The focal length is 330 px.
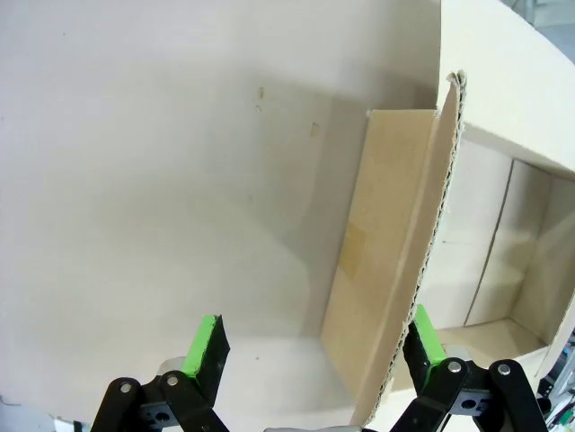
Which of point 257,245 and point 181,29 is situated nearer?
point 181,29

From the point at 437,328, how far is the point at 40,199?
49.4cm

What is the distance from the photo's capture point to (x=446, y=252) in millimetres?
366

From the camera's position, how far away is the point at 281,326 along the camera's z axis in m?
0.34

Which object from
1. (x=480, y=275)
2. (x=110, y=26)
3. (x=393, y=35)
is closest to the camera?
(x=110, y=26)

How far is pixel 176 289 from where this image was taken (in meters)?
0.30

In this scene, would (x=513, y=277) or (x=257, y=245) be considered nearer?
(x=257, y=245)

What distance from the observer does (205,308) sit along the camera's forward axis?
0.31 meters

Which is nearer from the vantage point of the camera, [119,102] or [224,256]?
[119,102]

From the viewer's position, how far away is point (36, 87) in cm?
21.4

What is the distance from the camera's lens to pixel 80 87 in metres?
0.23

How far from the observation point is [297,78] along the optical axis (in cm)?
27.1

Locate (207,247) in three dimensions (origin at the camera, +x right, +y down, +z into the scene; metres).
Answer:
(-0.073, 0.025, 0.295)

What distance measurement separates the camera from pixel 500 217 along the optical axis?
0.38 meters

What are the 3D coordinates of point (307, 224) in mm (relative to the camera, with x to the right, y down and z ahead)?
(20, 4, 313)

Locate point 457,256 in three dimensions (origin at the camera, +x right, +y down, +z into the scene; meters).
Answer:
(0.216, 0.046, 0.373)

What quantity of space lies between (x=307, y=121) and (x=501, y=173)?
0.27 metres

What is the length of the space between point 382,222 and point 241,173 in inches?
5.05

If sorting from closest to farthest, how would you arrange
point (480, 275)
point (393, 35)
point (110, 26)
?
point (110, 26), point (393, 35), point (480, 275)

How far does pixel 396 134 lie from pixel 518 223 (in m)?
0.29

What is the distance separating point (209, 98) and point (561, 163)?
1.208 ft

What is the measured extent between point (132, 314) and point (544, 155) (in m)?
0.45

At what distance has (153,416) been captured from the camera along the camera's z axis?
88mm
